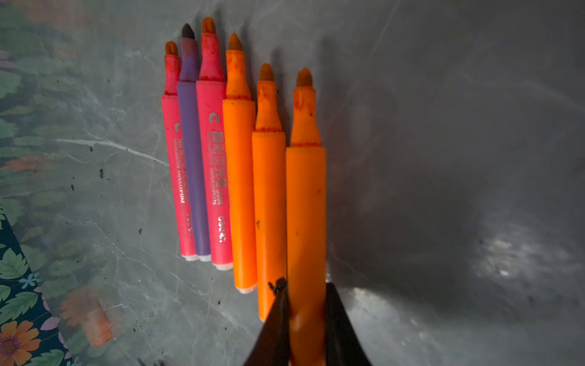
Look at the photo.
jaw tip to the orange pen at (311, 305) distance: 3 centimeters
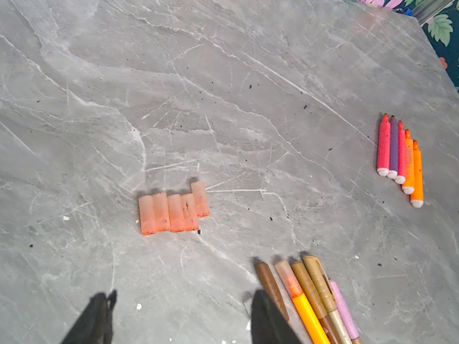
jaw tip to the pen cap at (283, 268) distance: 30 centimeters
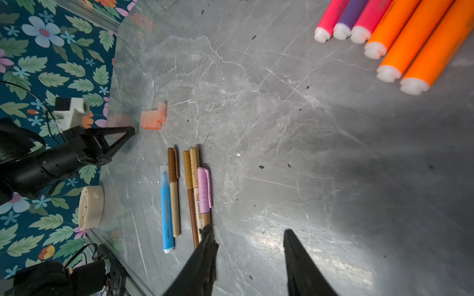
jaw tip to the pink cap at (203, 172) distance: 15 centimeters
